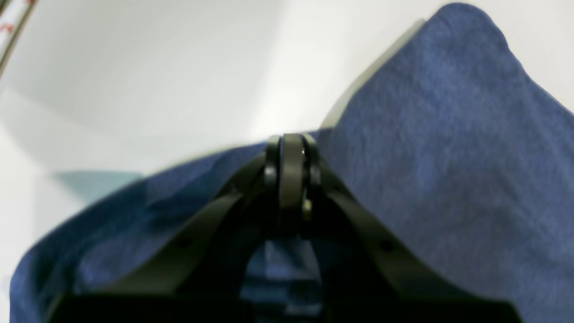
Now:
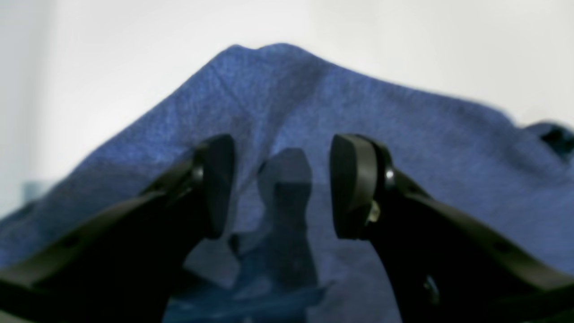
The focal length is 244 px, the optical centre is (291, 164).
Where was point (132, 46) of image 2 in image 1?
[326, 24]
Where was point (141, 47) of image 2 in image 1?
[332, 26]
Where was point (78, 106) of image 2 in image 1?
[282, 57]
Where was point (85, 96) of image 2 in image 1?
[288, 52]
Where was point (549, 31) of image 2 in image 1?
out of view
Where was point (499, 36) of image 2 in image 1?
out of view
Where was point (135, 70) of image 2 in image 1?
[324, 41]
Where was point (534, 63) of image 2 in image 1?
out of view
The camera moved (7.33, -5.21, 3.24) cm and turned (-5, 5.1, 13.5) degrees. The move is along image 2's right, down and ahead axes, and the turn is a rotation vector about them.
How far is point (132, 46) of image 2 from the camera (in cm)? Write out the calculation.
Same point in image 1: (326, 24)
Lens distortion: small
Corrected for the turn = (326, 24) rotated by (5, -5.1, -13.5) degrees = (268, -7)
Disparity in x = 268 - 132 = 136 px
Pixels from centre = 268 - 291 = -23 px
Depth = (focal length · move right - pixels from centre · move ahead) / disparity = (244 · 7.33 - (-23) · 3.24) / 136 = (1788.52 - (-74.52)) / 136 = 1863.04 / 136 = 13.7 cm
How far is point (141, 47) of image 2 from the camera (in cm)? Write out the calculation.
Same point in image 1: (332, 26)
Lens distortion: small
Corrected for the turn = (332, 26) rotated by (5, -5.1, -13.5) degrees = (274, -6)
Disparity in x = 274 - 141 = 133 px
Pixels from centre = 274 - 291 = -17 px
Depth = (focal length · move right - pixels from centre · move ahead) / disparity = (244 · 7.33 - (-17) · 3.24) / 133 = (1788.52 - (-55.08)) / 133 = 1843.6 / 133 = 13.9 cm
